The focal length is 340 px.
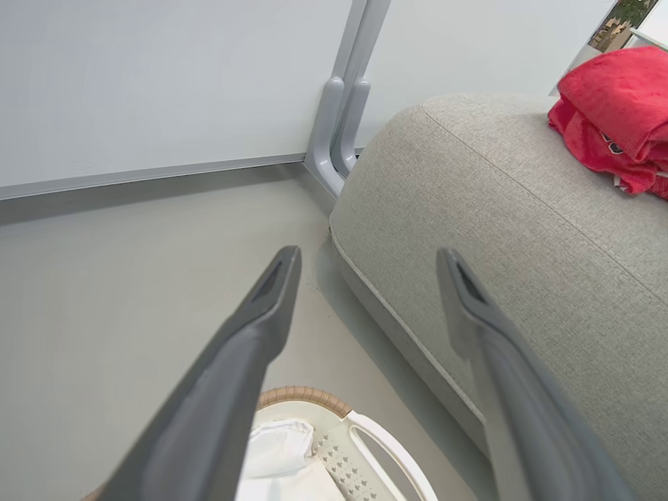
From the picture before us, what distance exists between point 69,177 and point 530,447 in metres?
0.569

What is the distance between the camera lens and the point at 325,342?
0.501m

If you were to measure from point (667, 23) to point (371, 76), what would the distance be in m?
4.304

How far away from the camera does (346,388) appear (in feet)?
1.522

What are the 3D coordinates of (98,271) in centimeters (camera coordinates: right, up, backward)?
(-31.1, -2.8, -47.1)

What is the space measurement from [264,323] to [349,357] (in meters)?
0.442

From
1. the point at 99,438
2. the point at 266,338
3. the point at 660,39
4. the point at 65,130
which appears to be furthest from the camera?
the point at 660,39

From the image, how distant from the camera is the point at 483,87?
904 mm

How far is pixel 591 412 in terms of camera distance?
0.270 metres

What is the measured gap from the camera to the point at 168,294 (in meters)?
0.479

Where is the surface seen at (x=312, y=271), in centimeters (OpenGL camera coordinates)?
(-3.4, -3.5, -58.1)

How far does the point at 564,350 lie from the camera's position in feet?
0.907

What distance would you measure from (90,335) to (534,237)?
1.615 feet

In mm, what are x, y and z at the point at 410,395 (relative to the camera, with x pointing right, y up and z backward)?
(111, -207, -484)

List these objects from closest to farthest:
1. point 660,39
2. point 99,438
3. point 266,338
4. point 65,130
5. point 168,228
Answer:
point 266,338 → point 99,438 → point 65,130 → point 168,228 → point 660,39

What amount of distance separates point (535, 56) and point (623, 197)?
0.893 meters

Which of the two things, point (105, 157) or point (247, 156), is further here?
point (247, 156)

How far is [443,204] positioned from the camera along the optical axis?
334 mm

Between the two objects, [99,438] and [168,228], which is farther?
[168,228]

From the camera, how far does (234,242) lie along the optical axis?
0.574 metres

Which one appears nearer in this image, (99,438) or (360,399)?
(99,438)

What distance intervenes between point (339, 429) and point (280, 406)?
0.056m

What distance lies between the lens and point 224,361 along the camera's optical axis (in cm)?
6.9
